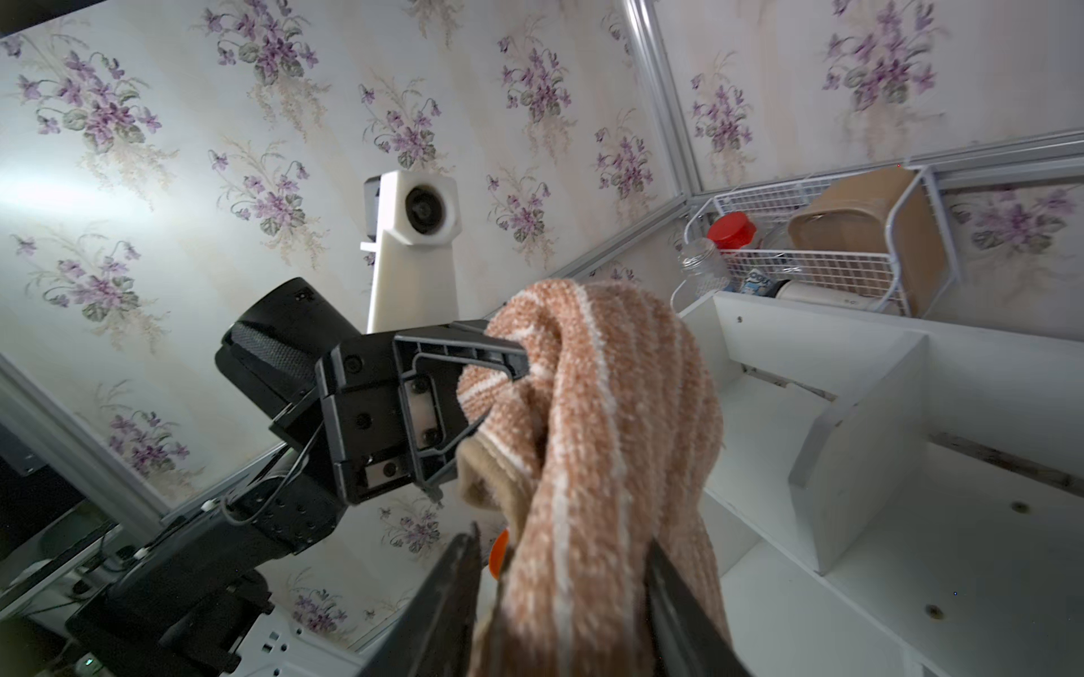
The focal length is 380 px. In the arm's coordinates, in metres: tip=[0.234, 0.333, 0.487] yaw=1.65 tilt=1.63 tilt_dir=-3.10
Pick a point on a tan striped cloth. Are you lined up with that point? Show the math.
Tan striped cloth: at (593, 449)
Going straight down, the gripper lands at: (547, 553)
Gap right in the image: about 0.022 m
Gap up in the image: about -0.002 m
Image right, in the arm's axes = (cos(yaw), sin(yaw)) = (cos(1.65), sin(1.65)) = (-0.079, 0.997)
Image up, in the arm's axes = (-sin(yaw), cos(yaw)) = (-0.997, -0.079)
Move = gap right * image right + gap up * image up = 0.022 * (-0.079, 0.997) + (-0.002) * (-0.997, -0.079) = (0.000, 0.022) m
Target = tip + move = (0.234, 0.333) + (0.000, 0.022) = (0.234, 0.355) m
Distance to move = sqrt(0.000^2 + 0.022^2) = 0.022 m
Lined up (within 0.02 m)? 0.022 >= 0.02, so no
